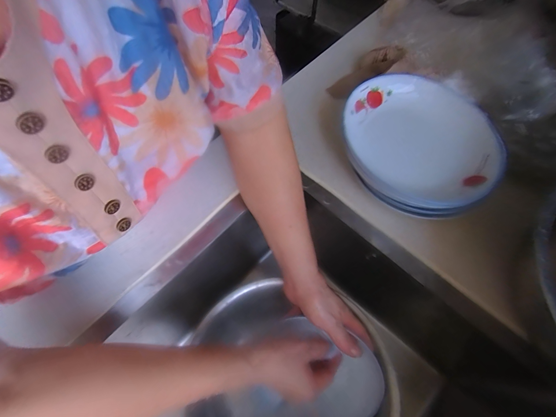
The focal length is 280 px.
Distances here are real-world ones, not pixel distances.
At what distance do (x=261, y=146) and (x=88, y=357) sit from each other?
23.9 cm

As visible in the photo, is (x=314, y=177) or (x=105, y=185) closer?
(x=105, y=185)

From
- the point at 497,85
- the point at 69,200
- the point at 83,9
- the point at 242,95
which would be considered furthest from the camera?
the point at 497,85

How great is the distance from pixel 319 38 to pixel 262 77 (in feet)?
1.719

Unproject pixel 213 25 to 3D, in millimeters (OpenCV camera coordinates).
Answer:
(-43, -123, 190)

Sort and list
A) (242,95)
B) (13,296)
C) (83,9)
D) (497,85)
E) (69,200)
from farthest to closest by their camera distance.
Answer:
(497,85) > (13,296) > (242,95) > (69,200) > (83,9)

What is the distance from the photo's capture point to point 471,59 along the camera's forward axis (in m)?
0.377

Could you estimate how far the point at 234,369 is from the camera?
27.7cm

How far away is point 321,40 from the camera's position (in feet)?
2.225

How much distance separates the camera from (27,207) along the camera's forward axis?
16.1 cm

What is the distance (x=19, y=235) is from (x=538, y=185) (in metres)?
0.489

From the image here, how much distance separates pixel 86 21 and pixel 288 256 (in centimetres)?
26.3

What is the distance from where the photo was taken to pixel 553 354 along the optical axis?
0.245 metres

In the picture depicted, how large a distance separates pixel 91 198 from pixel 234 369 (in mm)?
203

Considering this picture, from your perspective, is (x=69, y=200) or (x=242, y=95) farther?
(x=242, y=95)

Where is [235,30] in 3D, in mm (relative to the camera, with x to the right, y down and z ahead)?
(-32, -132, 209)

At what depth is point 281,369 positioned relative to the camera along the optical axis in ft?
0.979

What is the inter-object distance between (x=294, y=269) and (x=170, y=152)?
0.191 m

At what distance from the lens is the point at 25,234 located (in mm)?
168

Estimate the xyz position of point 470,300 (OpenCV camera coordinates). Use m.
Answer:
(0.204, 0.097, 0.298)

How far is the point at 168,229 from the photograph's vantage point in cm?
33.2

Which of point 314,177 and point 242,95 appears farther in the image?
point 314,177

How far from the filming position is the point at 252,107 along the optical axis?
26.6 centimetres
